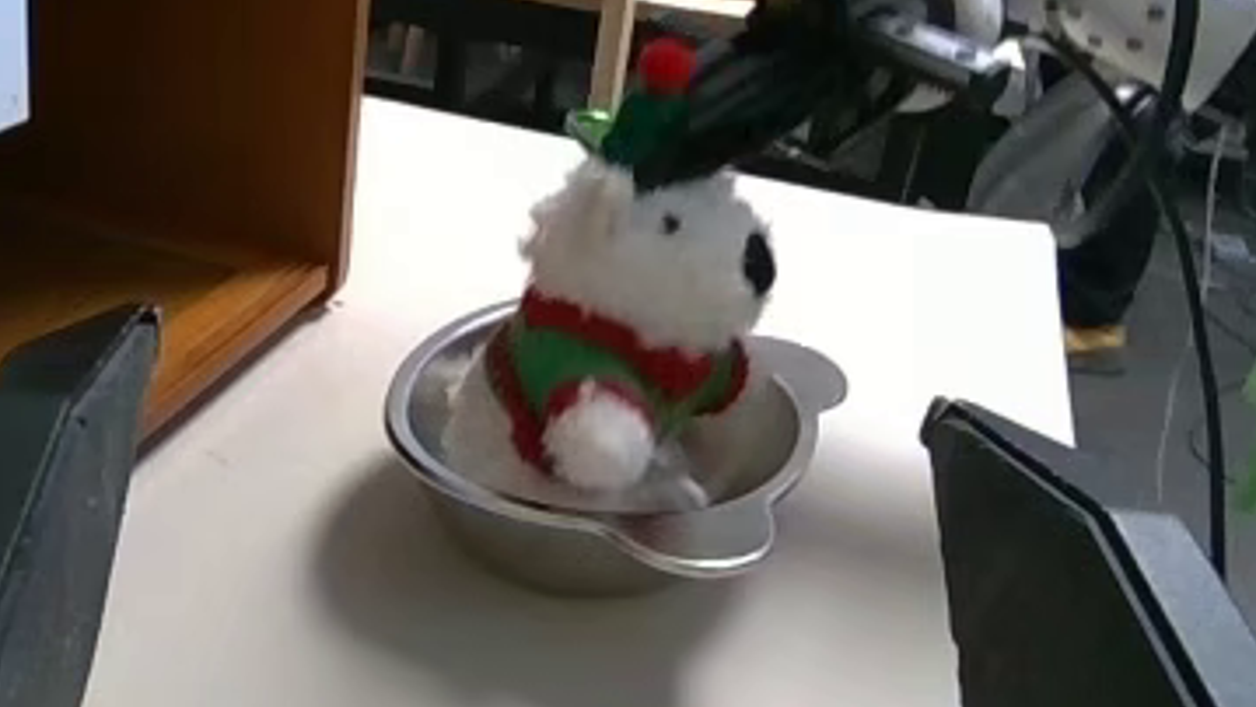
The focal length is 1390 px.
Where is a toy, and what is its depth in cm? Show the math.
Position in the image: (617, 351)
Edge pixels: (526, 243), (748, 328)
Span in the image = √((748 − 526)² + (328 − 243)²) = 238 px
Actual span ≈ 6.7 cm
Distance from the camera = focal length × actual span / span in the image = 1390 × 6.7 / 238 = 39.1 cm
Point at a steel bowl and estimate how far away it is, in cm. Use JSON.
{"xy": [764, 467], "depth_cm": 41.2}
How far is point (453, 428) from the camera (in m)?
0.415
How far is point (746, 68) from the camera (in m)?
0.374
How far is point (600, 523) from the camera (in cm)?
35.8
